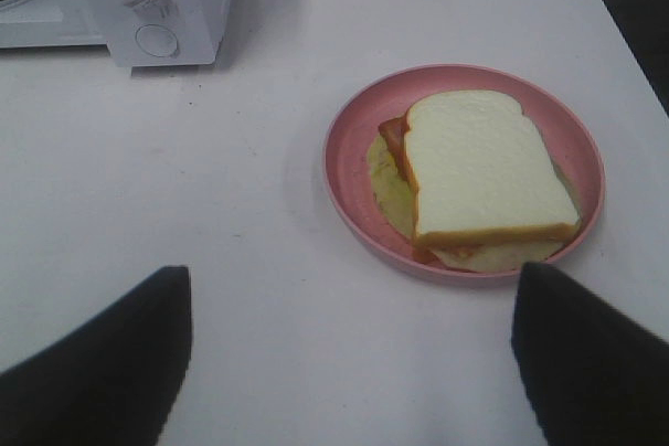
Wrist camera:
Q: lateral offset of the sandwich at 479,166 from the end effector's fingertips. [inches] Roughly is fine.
right by 4 inches
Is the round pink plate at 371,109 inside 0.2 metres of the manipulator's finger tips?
no
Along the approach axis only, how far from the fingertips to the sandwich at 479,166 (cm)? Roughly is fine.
~26 centimetres
